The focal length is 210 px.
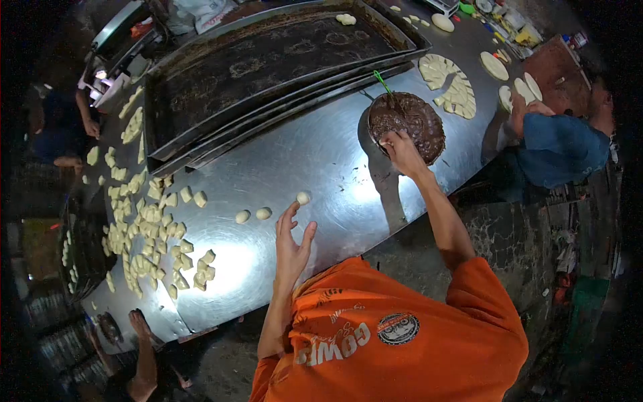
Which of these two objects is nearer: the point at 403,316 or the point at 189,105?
the point at 403,316

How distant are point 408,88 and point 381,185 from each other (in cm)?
37.2

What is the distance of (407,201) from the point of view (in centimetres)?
56.4

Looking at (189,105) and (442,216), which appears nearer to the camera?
(442,216)

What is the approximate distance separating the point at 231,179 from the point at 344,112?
39.2 centimetres

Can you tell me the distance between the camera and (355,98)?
1.914 ft

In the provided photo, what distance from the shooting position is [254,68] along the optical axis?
0.47 metres

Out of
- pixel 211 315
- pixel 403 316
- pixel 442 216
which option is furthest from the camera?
pixel 211 315

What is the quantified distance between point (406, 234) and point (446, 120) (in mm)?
886

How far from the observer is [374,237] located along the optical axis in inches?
21.93

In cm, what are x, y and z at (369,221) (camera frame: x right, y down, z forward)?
(12.7, 4.3, 55.9)

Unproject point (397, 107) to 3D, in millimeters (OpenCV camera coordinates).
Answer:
(224, -293, 539)

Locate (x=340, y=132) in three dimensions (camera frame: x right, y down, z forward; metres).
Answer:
(0.050, -0.212, 0.574)

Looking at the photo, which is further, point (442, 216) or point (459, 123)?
point (459, 123)

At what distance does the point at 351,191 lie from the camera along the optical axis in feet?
1.85

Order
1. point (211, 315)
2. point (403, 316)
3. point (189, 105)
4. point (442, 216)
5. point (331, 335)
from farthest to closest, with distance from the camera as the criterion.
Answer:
point (211, 315)
point (189, 105)
point (442, 216)
point (331, 335)
point (403, 316)

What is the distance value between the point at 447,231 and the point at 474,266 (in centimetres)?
12.2

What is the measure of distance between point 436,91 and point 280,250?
0.74 m

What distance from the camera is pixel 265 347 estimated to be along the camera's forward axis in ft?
1.15

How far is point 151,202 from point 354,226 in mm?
686

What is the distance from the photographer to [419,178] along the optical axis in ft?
1.38

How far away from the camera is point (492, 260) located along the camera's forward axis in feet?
4.57

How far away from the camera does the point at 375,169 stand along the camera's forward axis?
1.851 feet
